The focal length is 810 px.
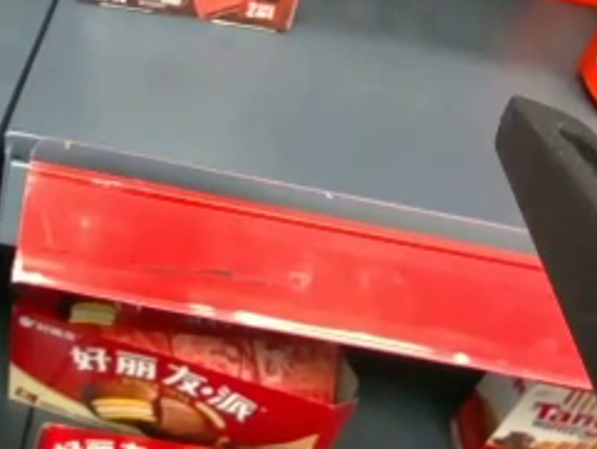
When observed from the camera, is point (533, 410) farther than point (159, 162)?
Yes

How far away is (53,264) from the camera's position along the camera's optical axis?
0.247m

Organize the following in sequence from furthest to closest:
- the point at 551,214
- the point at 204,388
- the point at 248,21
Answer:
the point at 204,388 → the point at 248,21 → the point at 551,214

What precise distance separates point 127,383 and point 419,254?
362 millimetres

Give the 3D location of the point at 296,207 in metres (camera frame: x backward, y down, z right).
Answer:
(-0.257, -0.005, -0.002)

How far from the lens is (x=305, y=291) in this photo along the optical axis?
0.262 metres

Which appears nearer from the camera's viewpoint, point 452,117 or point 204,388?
point 452,117

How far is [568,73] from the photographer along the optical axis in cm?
35.0

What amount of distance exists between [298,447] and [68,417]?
17.1 centimetres

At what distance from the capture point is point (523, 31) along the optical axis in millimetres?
368

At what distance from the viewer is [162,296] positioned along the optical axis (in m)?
0.256

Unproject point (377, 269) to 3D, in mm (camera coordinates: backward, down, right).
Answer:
(-261, 13, 23)

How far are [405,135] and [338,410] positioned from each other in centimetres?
31.5

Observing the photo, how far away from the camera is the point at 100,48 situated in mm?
279

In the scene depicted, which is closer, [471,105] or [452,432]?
[471,105]

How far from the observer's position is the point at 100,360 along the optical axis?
56.5cm

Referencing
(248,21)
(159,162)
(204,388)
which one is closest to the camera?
(159,162)

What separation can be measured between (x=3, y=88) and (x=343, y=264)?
12.2cm

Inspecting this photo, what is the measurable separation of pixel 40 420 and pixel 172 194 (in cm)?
41.6

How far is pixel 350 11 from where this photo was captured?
345mm

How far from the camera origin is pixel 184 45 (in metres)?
0.294

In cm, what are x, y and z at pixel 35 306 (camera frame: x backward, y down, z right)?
(-55.6, 5.9, -18.4)

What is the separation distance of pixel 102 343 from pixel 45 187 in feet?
1.100
